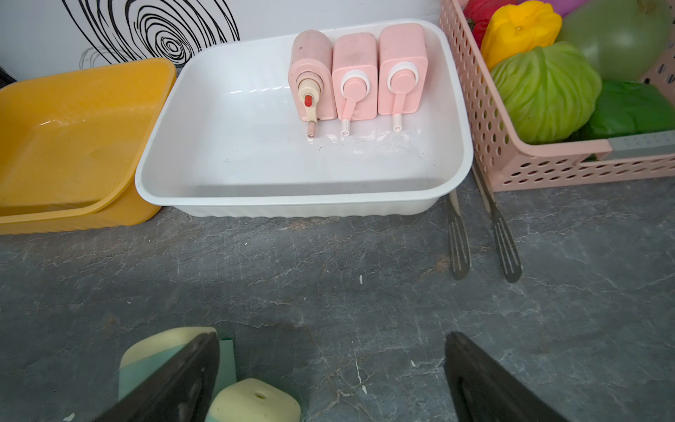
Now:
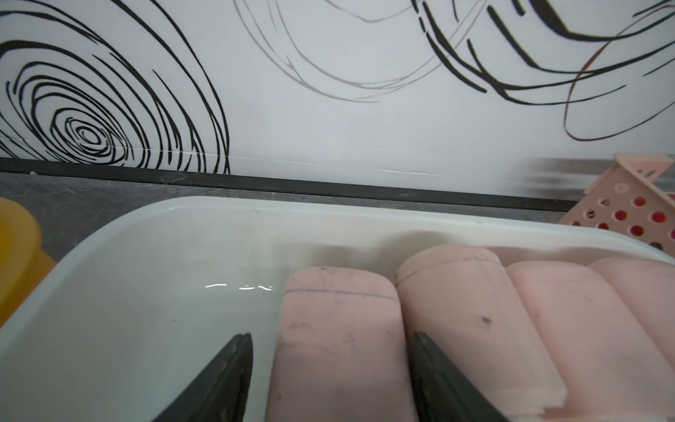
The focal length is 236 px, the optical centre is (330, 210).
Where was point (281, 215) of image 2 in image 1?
[251, 45]
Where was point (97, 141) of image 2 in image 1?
[176, 49]
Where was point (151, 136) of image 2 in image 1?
[200, 39]
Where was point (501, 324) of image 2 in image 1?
[305, 48]
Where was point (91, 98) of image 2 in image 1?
[169, 21]
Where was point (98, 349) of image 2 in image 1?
[200, 101]
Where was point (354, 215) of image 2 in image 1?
[280, 38]
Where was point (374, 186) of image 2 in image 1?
hidden
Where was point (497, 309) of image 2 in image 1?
[307, 45]
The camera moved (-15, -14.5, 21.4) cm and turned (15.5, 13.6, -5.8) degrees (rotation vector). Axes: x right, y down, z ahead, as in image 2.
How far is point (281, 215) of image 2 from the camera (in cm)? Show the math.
In image 1: (251, 45)
Lens distortion: small, but non-square pixels can throw off triangulation
Depth by eye ~ 14.2 cm
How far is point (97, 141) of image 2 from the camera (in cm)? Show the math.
In image 1: (176, 49)
Lens distortion: small, but non-square pixels can throw off triangulation
Depth by eye ~ 26.0 cm
